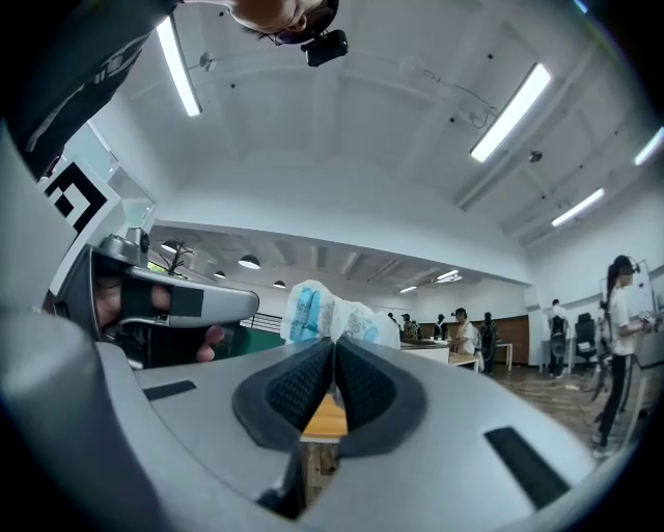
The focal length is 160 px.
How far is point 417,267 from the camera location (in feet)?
17.349

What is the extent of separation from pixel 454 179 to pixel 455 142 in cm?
68.4

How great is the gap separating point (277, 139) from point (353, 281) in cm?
605.0

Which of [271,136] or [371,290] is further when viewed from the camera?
[371,290]

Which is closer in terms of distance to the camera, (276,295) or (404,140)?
(404,140)

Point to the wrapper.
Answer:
[327, 312]

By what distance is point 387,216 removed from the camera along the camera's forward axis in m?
2.103

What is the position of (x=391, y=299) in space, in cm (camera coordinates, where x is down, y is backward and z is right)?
(162.0, -677.1, 259.4)

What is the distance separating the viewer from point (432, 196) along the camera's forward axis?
2376 mm

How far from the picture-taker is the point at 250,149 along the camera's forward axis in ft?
7.153

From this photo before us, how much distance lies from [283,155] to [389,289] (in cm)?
646.8

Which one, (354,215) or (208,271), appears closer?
(354,215)

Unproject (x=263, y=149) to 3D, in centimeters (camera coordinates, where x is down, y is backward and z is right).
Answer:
(-194.1, -220.3, -120.0)

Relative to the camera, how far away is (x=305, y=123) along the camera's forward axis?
70.81 inches

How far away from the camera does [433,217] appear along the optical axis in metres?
2.223

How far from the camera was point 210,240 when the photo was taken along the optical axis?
541.5cm

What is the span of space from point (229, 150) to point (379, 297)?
7.082m

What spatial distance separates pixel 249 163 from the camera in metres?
2.215
